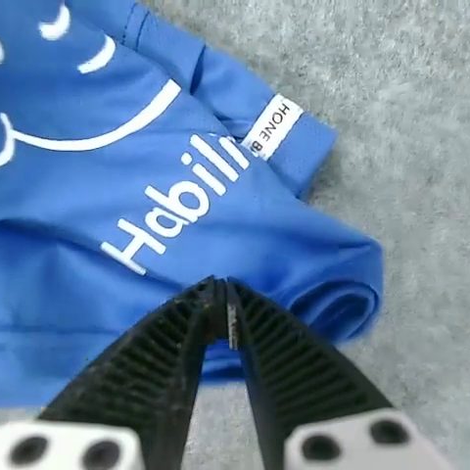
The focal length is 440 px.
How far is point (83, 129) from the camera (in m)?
0.145
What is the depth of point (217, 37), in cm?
16.1
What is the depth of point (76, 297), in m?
0.152
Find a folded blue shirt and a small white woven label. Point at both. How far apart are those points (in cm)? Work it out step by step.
Folded blue shirt: at (95, 196), depth ≈ 14.6 cm
Small white woven label: at (270, 126), depth ≈ 15.0 cm
Difference in the image plane ≈ 6.2 cm
Depth difference = 15.0 - 14.6 = 0.4 cm
Straight-line distance = sqrt(difference in the image plane^2 + depth difference^2) = sqrt(6.2^2 + 0.4^2) = 6.2 cm
